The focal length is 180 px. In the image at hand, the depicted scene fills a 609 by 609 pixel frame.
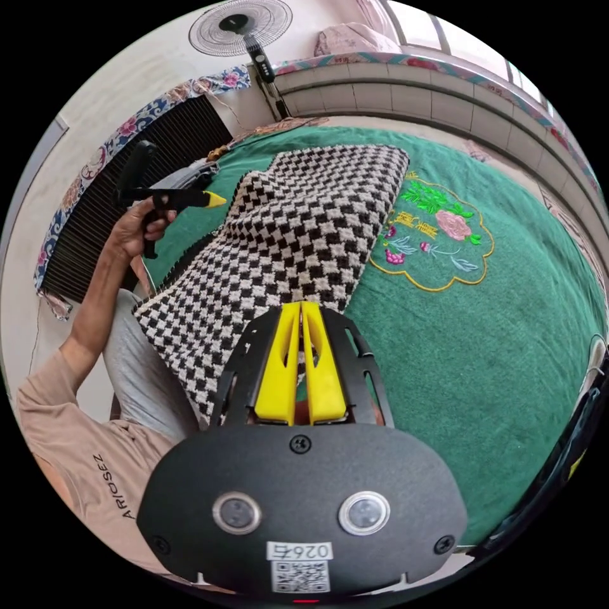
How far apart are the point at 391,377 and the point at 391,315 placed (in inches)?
3.44

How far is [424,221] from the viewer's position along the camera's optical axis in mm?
275

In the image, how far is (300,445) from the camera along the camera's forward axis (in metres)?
0.047

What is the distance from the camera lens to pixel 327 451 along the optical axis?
42 mm

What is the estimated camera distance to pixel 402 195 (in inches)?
12.07

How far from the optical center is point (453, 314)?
213 mm

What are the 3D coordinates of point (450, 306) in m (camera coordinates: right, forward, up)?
(0.214, 0.219, 0.004)

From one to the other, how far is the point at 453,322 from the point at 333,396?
0.820 ft

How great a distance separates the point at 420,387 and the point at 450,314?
0.375 feet

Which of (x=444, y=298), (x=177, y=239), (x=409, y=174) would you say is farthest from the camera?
(x=177, y=239)

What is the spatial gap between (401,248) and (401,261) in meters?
0.026

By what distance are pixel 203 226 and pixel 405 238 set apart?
55.2 centimetres

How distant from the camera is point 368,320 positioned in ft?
0.822

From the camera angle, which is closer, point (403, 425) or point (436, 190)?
point (403, 425)

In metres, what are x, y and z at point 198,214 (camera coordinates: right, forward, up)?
(-0.391, 0.517, 0.335)

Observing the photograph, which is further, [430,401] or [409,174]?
[409,174]

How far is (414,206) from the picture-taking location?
0.290 meters

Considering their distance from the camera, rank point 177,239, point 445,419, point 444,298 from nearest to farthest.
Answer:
1. point 445,419
2. point 444,298
3. point 177,239

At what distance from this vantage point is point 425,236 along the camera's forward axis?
0.873ft

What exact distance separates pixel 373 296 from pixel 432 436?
22.0cm

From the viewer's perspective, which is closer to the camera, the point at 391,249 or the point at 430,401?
the point at 430,401

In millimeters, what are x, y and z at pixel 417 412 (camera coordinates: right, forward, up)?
(144, 185, -136)

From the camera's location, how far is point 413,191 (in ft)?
0.994
